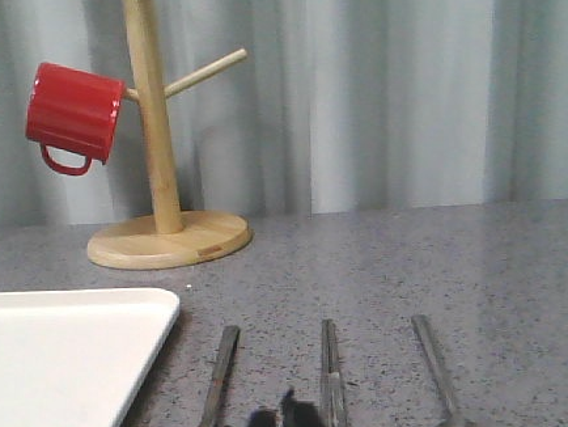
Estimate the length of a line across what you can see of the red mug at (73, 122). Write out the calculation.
Real size ≈ 6.7 cm
Opposite edges: (28, 111), (113, 132)
Size in pixels = √((113 − 28)² + (132 − 111)²) = 88 px
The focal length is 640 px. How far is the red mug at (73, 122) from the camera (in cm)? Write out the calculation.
Distance = focal length × real size ÷ size in pixels = 640 × 6.7 ÷ 88 = 48.7 cm
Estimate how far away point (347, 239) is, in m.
0.581
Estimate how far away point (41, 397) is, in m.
0.348
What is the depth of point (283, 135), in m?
0.660
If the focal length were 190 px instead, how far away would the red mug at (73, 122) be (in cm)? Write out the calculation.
Distance = focal length × real size ÷ size in pixels = 190 × 6.7 ÷ 88 = 14.5 cm
